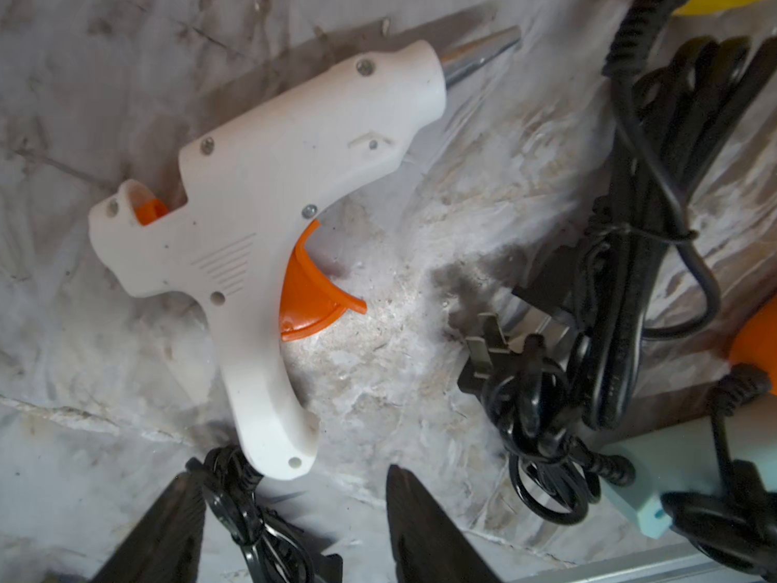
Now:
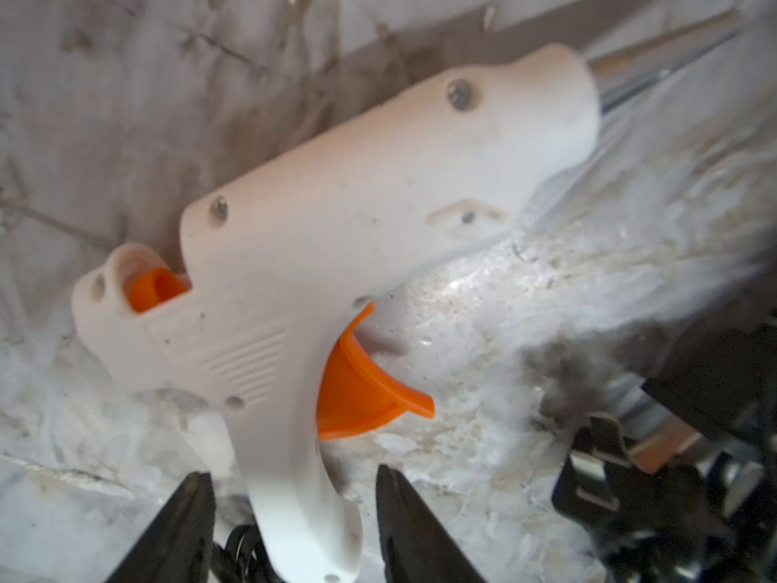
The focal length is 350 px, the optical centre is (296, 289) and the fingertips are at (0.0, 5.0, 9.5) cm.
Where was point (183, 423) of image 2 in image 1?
[168, 351]
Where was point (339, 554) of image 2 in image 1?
[300, 439]
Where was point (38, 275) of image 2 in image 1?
[49, 215]
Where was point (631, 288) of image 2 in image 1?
[498, 220]
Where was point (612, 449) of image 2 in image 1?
[497, 343]
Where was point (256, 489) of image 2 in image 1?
[232, 372]
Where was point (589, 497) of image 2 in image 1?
[481, 375]
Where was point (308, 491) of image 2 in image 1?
[276, 379]
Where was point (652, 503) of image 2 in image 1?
[513, 361]
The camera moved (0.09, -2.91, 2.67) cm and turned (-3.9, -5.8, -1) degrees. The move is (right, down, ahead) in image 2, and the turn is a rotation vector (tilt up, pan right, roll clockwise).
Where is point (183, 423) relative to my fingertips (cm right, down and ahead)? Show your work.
Match in image 1: (168, 351)
Lens distortion: small
Corrected for the turn = (168, 351) rotated by (3.9, 5.8, 1) degrees = (207, 323)
Disparity in y = 323 - 423 = -100 px
Pixels from centre = 323 - 289 = 34 px
Depth = (focal length * move down - pixels from centre * move ahead) / disparity = (350 * (-2.91) - 34 * 2.67) / (-100) = (-1018.5 - 90.78) / (-100) = -1109.28 / (-100) = 11.1 cm
Right of the camera ~ -3.6 cm
Down from the camera ~ 4.0 cm
Offset = (right, down, depth) - fingertips = (-3.6, 4.0, 11.1) - (0.0, 5.0, 9.5) = (-3.6, -1.0, 1.6) cm
If I closed now, would that point be between the fingertips? no
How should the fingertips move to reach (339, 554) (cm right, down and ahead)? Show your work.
Match in image 1: (300, 439)
Lens distortion: small
Corrected for the turn = (300, 439) rotated by (3.9, 5.8, 1) degrees = (333, 413)
Disparity in y = 413 - 554 = -141 px
Pixels from centre = 413 - 289 = 124 px
Depth = (focal length * move down - pixels from centre * move ahead) / disparity = (350 * (-2.91) - 124 * 2.67) / (-141) = (-1018.5 - 331.08) / (-141) = -1349.58 / (-141) = 9.6 cm
Right of the camera ~ 1.2 cm
Down from the camera ~ 6.8 cm
Offset = (right, down, depth) - fingertips = (1.2, 6.8, 9.6) - (0.0, 5.0, 9.5) = (1.2, 1.8, 0.1) cm
If I closed now, would that point be between the fingertips? maybe
